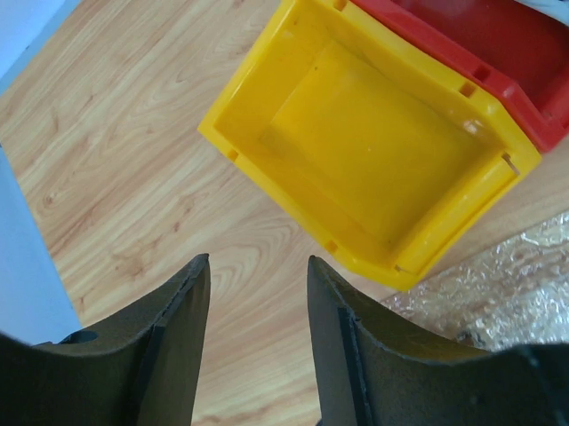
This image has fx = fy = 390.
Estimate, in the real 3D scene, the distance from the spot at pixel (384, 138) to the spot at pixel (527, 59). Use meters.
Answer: 0.101
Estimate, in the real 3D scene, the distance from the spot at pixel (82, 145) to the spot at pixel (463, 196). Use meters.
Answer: 0.375
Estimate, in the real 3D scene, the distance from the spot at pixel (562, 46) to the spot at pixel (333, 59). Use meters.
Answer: 0.148
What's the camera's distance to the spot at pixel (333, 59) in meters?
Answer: 0.306
